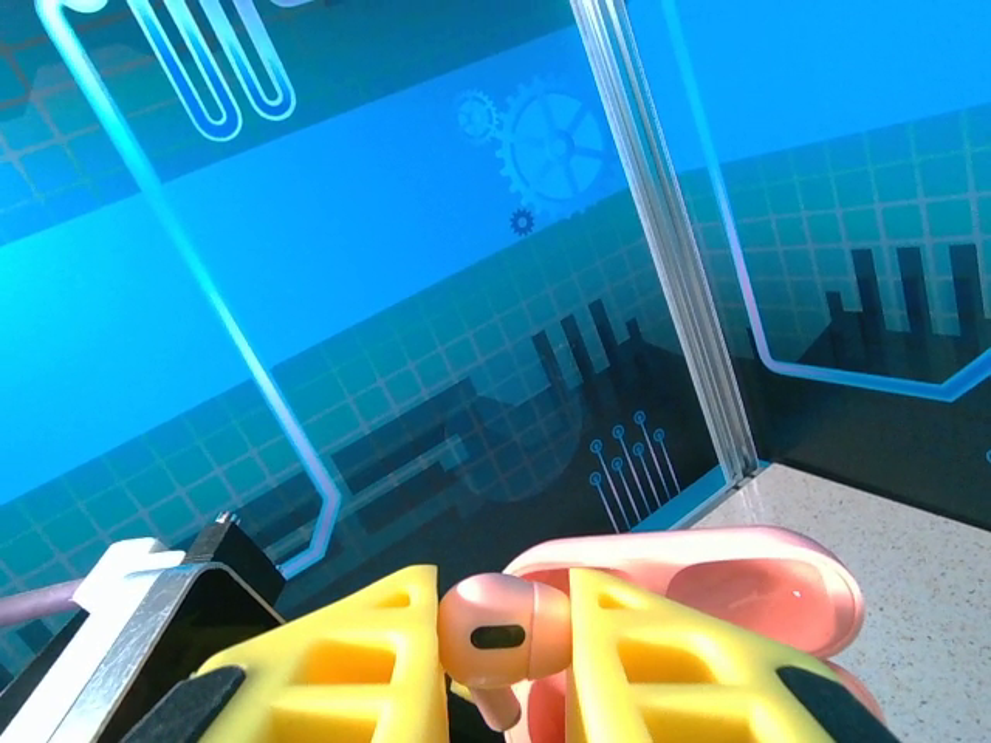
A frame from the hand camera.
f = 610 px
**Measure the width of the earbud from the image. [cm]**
1.8

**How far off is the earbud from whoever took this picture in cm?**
8.0

